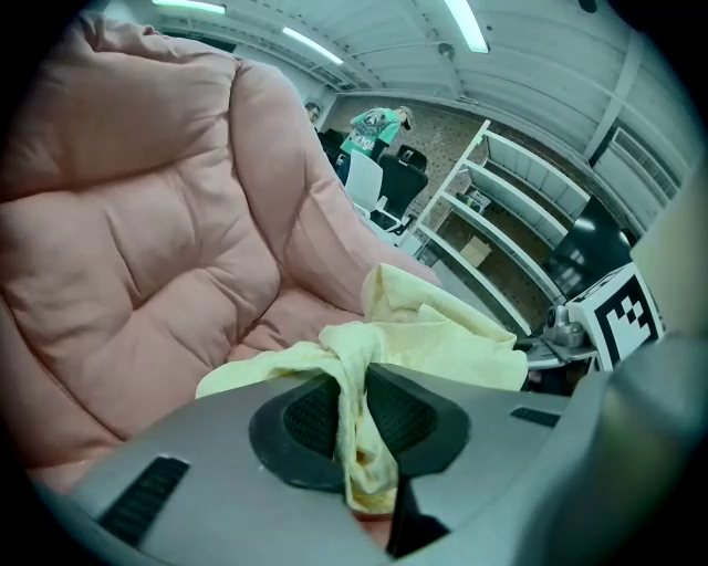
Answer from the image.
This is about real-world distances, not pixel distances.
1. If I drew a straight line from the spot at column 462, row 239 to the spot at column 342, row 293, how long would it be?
218 centimeters
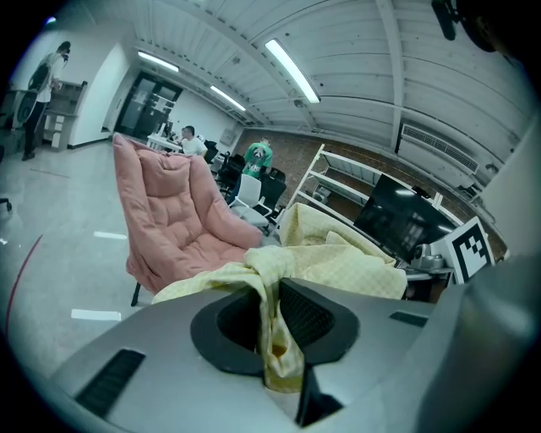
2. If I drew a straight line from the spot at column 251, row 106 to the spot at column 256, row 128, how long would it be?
94 centimeters
